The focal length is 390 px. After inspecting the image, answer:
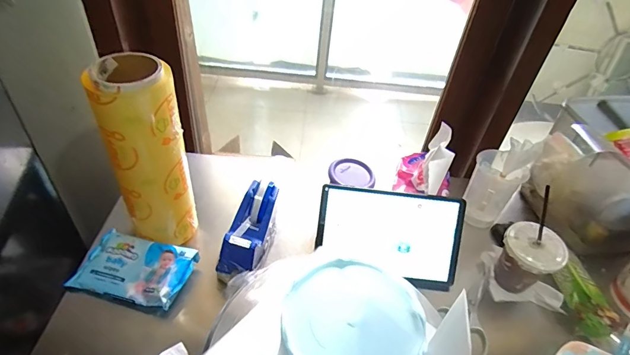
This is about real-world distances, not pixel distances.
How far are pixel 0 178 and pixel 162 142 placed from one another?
52.3 cm

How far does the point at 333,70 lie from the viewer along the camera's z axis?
103.76 inches

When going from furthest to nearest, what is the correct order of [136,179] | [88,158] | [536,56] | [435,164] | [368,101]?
[368,101]
[88,158]
[536,56]
[435,164]
[136,179]

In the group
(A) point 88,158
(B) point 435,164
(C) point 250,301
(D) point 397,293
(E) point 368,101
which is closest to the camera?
(D) point 397,293

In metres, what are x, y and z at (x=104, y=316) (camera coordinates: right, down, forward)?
(-0.319, 0.210, 0.588)

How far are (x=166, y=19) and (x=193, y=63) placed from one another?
0.321 m

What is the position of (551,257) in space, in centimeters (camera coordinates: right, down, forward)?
(36.9, 12.5, 60.6)

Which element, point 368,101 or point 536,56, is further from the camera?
point 368,101

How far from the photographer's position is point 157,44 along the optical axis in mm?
818

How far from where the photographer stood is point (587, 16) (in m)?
2.167

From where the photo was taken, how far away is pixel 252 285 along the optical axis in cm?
49.3

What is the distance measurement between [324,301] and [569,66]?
102.88 inches

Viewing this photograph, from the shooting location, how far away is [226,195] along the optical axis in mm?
860

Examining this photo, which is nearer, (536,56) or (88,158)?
(536,56)

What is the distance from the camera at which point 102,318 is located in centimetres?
58.5

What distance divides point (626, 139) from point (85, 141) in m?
1.174

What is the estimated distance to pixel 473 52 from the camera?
812 mm

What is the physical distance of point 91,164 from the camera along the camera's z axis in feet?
3.247

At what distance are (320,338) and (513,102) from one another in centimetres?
66.3

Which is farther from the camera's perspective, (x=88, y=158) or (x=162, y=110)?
(x=88, y=158)

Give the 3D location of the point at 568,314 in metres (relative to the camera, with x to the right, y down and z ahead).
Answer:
(0.416, 0.226, 0.639)

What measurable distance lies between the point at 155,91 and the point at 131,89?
0.090 feet

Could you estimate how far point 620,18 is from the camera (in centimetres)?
206.4
